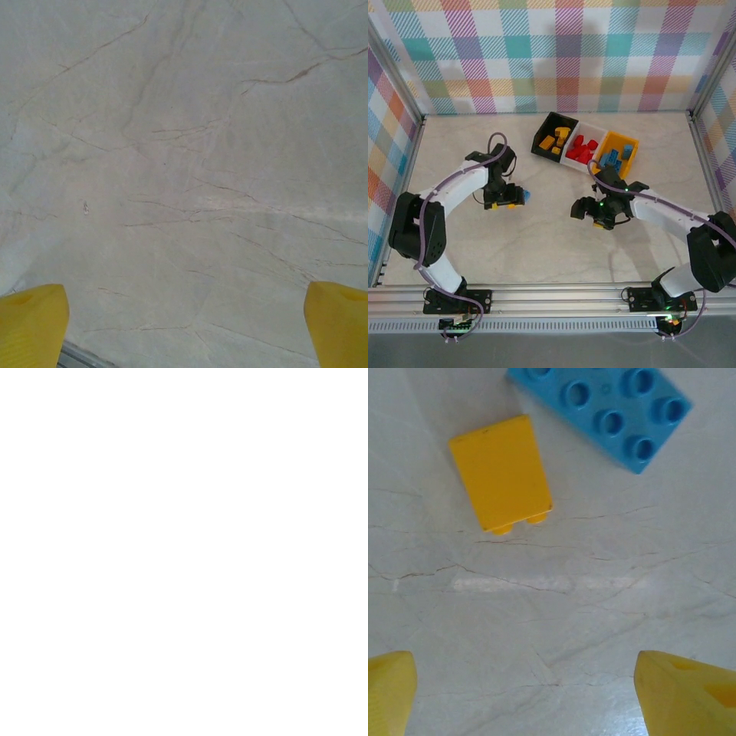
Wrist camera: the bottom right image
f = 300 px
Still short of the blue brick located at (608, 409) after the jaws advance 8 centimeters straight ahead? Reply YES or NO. NO.
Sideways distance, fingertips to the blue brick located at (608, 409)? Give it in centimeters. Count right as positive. 2.9
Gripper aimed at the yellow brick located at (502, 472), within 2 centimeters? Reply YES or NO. NO.
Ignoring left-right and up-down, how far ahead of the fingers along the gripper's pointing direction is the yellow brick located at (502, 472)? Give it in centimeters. 5.0
